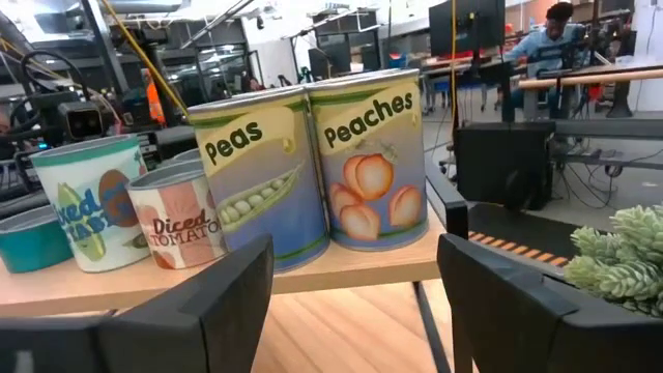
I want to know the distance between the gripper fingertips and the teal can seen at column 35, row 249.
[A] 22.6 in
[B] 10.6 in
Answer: [B] 10.6 in
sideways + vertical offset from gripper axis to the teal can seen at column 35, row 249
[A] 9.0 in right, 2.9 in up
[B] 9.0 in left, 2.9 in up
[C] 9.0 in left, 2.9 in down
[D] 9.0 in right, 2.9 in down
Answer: [C] 9.0 in left, 2.9 in down
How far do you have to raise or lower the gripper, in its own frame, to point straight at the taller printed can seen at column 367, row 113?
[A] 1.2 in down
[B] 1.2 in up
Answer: [B] 1.2 in up
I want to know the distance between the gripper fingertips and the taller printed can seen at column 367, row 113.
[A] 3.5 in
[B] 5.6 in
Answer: [A] 3.5 in
